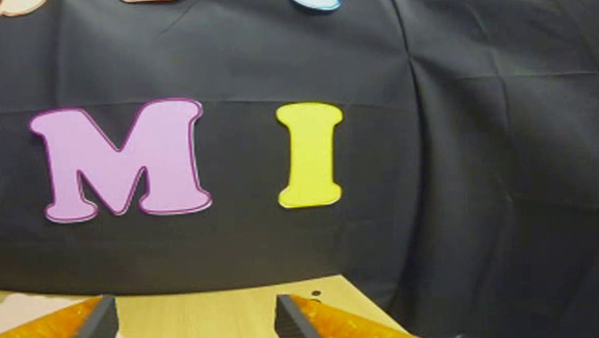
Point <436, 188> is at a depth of 956 mm.
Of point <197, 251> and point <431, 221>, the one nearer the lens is point <197, 251>.
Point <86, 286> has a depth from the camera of 605 mm.
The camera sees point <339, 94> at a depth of 841 mm.
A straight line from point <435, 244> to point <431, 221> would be 83 mm long.
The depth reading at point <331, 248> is 867 mm.
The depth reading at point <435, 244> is 943 mm.
